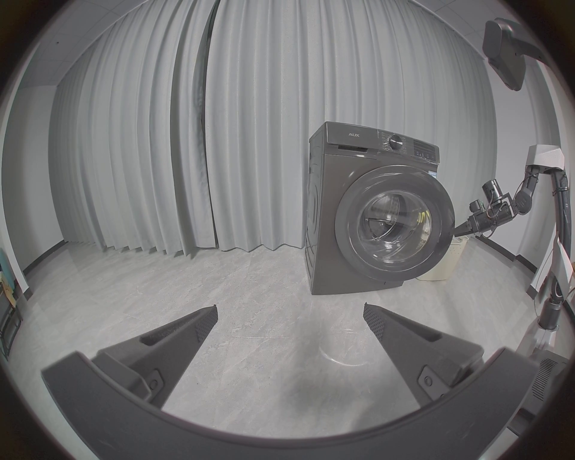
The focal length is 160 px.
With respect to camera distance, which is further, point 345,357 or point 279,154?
point 279,154

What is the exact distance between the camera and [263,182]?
1067 mm

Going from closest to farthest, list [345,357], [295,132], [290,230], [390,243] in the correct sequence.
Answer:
[345,357]
[390,243]
[295,132]
[290,230]

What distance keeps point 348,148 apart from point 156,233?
140.1 centimetres

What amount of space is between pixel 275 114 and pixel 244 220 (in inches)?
30.82

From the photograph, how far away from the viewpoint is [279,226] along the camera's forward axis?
1233mm

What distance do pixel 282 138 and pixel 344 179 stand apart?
2.105 ft

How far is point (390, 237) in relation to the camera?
70.9cm

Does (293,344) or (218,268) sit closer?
(293,344)

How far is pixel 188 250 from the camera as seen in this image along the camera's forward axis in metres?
1.087

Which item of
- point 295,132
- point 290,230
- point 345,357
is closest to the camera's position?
point 345,357

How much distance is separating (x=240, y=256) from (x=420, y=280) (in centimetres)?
136.9

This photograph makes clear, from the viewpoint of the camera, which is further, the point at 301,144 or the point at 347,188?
the point at 301,144

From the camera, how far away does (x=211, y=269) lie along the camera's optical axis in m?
1.029

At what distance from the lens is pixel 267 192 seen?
1.087 meters

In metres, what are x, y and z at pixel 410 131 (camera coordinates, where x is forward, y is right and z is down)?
(0.909, 1.013, -0.801)

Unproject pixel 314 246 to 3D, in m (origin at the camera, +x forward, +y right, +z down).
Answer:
(0.736, 0.138, 0.081)

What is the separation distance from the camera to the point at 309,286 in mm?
899

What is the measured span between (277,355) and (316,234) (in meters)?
0.545

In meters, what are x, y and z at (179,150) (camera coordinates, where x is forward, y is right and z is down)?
(0.880, -0.742, -0.551)

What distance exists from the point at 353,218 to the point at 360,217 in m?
0.033

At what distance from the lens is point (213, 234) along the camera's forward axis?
1.191 meters

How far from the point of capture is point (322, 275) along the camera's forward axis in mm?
749
